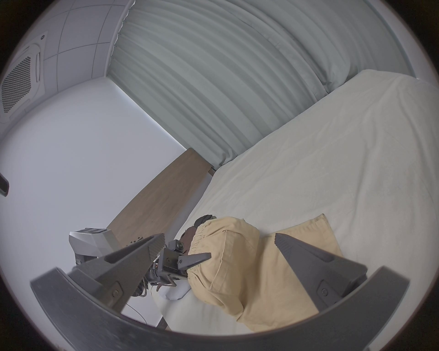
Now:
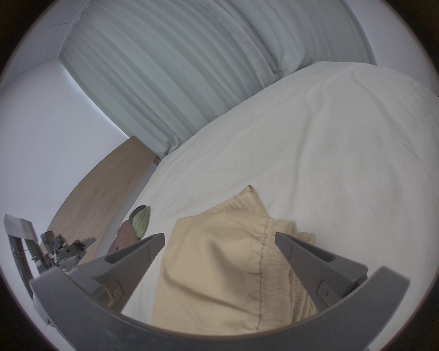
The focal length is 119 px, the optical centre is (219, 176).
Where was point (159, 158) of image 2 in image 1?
[214, 169]
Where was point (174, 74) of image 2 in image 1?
[228, 92]
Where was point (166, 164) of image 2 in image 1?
[224, 176]
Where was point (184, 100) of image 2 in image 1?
[239, 116]
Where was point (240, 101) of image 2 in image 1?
[294, 116]
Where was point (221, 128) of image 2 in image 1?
[281, 147]
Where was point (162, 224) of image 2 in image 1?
hidden
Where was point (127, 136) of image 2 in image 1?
[185, 148]
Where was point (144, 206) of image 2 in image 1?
[211, 216]
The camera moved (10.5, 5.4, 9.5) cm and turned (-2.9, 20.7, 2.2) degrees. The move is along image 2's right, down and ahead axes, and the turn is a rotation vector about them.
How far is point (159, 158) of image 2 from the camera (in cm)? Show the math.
In image 1: (214, 169)
Lens distortion: small
Without the rotation = (214, 169) rotated by (2.9, -20.7, -2.2) degrees = (168, 163)
Shift in x = 168 − 159 = 9 px, too small to triangulate
Depth ≈ 136.5 cm
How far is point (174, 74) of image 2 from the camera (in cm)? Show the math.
In image 1: (228, 92)
Lens distortion: too large to triangulate
Depth ≈ 79.6 cm
